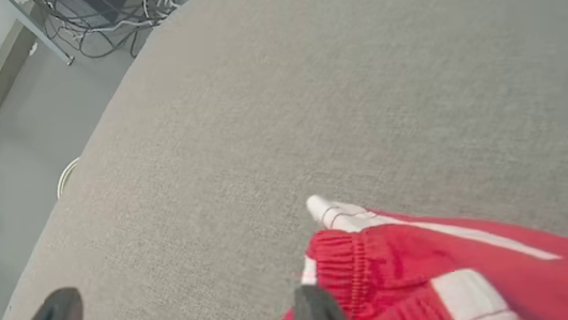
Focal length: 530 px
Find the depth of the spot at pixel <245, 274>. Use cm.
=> The depth is 27.8 centimeters.
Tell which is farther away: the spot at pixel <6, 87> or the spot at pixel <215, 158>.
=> Probably the spot at pixel <6, 87>.
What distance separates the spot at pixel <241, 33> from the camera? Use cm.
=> The depth is 42.6 centimeters.
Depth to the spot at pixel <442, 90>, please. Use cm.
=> The spot at pixel <442, 90> sits about 27.0 centimeters away.
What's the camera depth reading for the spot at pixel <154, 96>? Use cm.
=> Somewhere near 47.6 centimeters.
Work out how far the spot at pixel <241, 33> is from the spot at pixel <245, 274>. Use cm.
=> 21.5 centimeters
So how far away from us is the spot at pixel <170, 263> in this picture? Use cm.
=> The depth is 32.9 centimeters.
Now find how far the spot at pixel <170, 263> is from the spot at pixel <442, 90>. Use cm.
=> About 18.2 centimeters apart.
